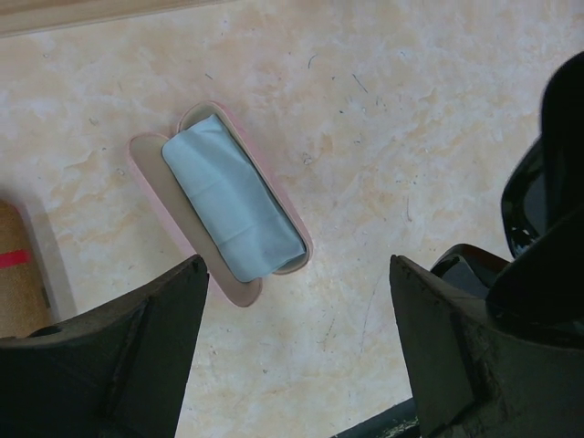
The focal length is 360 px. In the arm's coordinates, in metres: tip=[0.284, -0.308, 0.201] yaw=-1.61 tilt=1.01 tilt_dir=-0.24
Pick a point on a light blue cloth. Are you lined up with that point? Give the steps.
Light blue cloth: at (256, 239)
Spot straight below the gripper: (242, 262)
Gap right in the image ≈ 0.011 m
Gap up in the image ≈ 0.020 m
Image right, in the arm's axes = (cos(yaw), sin(yaw)) = (cos(-1.61), sin(-1.61)) = (-0.039, -0.999)
Image up, in the arm's axes = (-sin(yaw), cos(yaw)) = (0.999, -0.039)
Move = gap right * image right + gap up * image up = 0.011 * (-0.039, -0.999) + 0.020 * (0.999, -0.039) = (0.020, -0.012) m
New position = tip + move = (0.284, -0.308) + (0.020, -0.012) = (0.304, -0.320) m
Distance to move = sqrt(0.020^2 + (-0.012)^2) = 0.023 m
Lined up (within 0.02 m)? 0.023 >= 0.02, so no
